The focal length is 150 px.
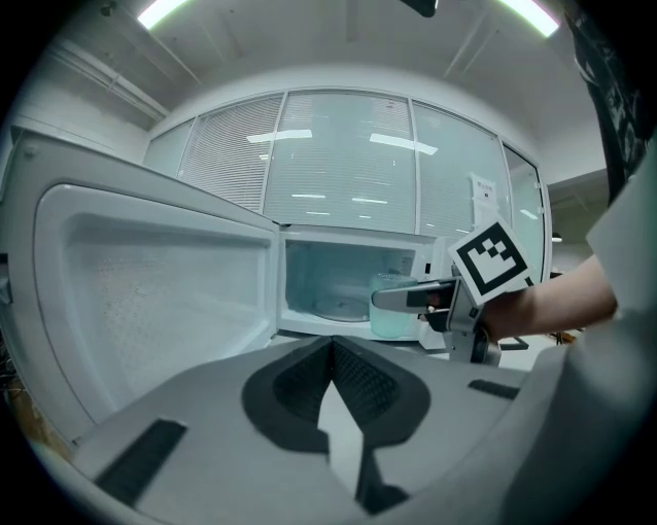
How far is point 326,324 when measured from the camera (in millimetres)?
325

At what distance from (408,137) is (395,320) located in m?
1.368

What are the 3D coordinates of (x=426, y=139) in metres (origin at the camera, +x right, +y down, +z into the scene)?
(0.778, -0.979, 0.911)

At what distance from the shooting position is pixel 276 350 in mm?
82

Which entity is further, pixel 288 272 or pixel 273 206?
pixel 273 206

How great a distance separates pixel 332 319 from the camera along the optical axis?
1.125 ft

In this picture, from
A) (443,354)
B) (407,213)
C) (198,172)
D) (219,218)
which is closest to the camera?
(219,218)

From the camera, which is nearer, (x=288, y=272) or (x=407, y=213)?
(x=288, y=272)

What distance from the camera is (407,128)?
915 mm

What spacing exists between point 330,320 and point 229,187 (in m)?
1.276

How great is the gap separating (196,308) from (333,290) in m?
0.485

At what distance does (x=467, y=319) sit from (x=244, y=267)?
28.0 cm

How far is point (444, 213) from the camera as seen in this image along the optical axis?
0.945 metres

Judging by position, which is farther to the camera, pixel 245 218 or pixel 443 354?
pixel 443 354

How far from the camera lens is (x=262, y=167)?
100.9 cm

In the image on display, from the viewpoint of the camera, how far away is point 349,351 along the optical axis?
0.284 feet

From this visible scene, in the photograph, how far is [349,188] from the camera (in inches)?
38.40

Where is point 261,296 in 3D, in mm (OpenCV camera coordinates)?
(-124, 64, 270)

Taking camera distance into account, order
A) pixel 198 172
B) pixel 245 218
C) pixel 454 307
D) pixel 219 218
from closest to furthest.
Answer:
pixel 454 307 → pixel 219 218 → pixel 245 218 → pixel 198 172

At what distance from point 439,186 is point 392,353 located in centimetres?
130.9

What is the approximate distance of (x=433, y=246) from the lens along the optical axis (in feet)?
0.955

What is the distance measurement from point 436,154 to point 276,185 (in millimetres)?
1244

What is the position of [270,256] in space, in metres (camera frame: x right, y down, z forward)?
(-0.108, -0.011, 0.279)
